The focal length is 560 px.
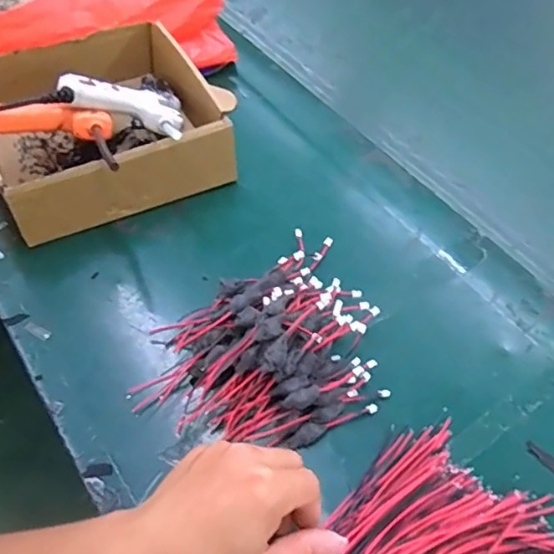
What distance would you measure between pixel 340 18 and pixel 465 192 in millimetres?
335

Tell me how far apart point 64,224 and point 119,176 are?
6.6cm

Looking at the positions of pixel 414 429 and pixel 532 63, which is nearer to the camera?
pixel 414 429

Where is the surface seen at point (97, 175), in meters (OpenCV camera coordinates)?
(-0.153, -0.086, 0.472)

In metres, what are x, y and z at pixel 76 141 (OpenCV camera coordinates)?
(-0.206, -0.138, 0.572)

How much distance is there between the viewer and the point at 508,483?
38.6 centimetres

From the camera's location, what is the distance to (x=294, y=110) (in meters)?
0.627

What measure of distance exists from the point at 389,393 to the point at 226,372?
0.414 feet

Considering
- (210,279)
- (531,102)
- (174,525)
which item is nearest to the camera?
(174,525)

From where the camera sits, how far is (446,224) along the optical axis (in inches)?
21.10

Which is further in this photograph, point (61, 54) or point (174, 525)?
point (61, 54)

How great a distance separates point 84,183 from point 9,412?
821mm

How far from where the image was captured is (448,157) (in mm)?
610

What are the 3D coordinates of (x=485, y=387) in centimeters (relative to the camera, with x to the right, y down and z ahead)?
(16.1, 8.6, 43.1)

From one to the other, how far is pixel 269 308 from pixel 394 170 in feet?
0.768

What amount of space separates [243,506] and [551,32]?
756 mm

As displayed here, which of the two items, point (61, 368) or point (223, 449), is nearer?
point (223, 449)

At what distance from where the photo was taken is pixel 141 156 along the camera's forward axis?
18.82 inches

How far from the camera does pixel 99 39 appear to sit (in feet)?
1.899

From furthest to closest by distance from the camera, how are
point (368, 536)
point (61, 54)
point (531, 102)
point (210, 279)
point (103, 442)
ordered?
point (531, 102)
point (61, 54)
point (210, 279)
point (103, 442)
point (368, 536)

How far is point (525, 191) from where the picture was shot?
1.895 ft

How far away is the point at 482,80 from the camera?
2.284 ft

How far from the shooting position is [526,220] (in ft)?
1.813
